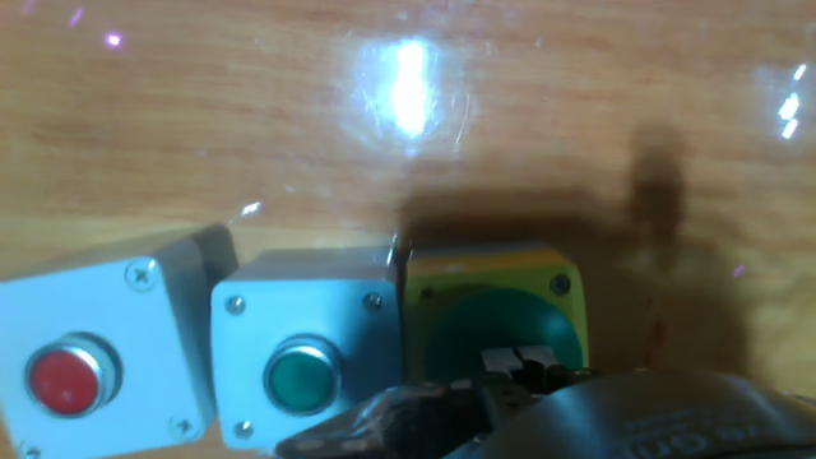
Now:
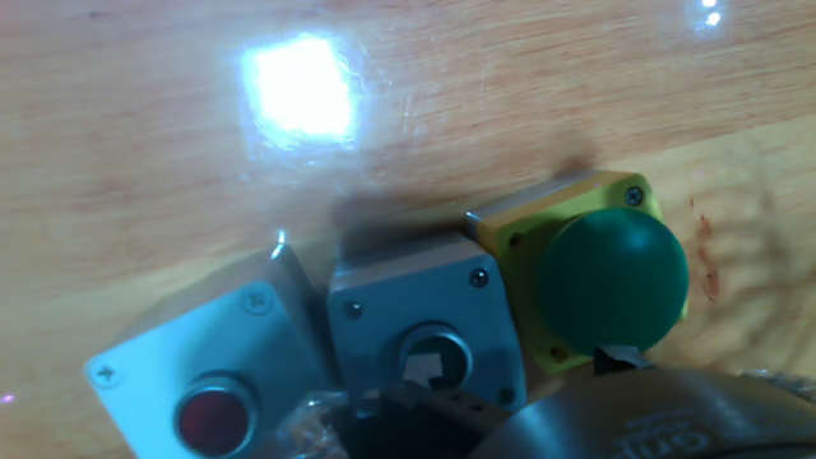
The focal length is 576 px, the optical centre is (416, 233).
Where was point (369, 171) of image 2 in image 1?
[326, 180]
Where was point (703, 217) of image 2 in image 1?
[658, 322]
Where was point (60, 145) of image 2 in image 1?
[41, 75]
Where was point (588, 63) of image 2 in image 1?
[576, 133]
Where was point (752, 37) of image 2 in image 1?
[759, 153]
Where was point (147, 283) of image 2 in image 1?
[85, 227]
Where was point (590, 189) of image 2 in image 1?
[519, 261]
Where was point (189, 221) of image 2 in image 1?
[140, 179]
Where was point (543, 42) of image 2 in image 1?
[535, 101]
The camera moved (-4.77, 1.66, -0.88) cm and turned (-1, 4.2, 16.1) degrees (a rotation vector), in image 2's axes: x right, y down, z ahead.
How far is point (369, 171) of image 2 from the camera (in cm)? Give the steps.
In image 1: (326, 180)
Lens distortion: small
With the camera's turn undone = (326, 180) rotated by (1, -4.2, -16.1) degrees = (270, 203)
Parallax in x = 270 - 369 = -99 px
Pixels from centre = 270 - 416 = -146 px
Depth = (focal length * move right - pixels from centre * move ahead) / parallax = (576 * (-4.77) - (-146) * (-0.88)) / (-99) = (-2747.52 - 128.48) / (-99) = -2876 / (-99) = 29.1 cm
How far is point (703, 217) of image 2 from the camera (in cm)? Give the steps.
In image 1: (658, 322)
Lens distortion: small
With the camera's turn undone = (658, 322) rotated by (1, -4.2, -16.1) degrees = (623, 247)
Parallax in x = 623 - 703 = -80 px
Pixels from centre = 623 - 416 = 207 px
Depth = (focal length * move right - pixels from centre * move ahead) / parallax = (576 * (-4.77) - 207 * (-0.88)) / (-80) = (-2747.52 - (-182.16)) / (-80) = -2565.36 / (-80) = 32.1 cm
